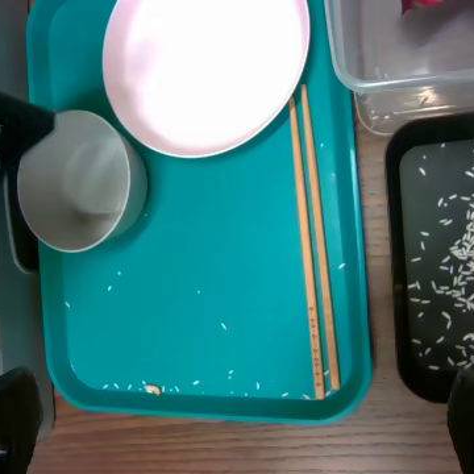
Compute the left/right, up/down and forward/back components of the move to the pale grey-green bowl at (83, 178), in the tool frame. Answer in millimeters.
left: 155 mm, then down: 49 mm, then forward: 323 mm

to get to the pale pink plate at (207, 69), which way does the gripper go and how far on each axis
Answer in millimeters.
left: 33 mm, then up: 49 mm, then forward: 321 mm

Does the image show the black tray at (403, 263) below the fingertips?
no

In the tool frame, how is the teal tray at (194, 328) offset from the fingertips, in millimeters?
left: 44 mm, then down: 158 mm, then forward: 234 mm

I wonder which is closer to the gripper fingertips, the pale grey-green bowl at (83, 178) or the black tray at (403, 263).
the black tray

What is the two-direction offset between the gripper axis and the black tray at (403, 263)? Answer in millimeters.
right: 118 mm, then down: 80 mm

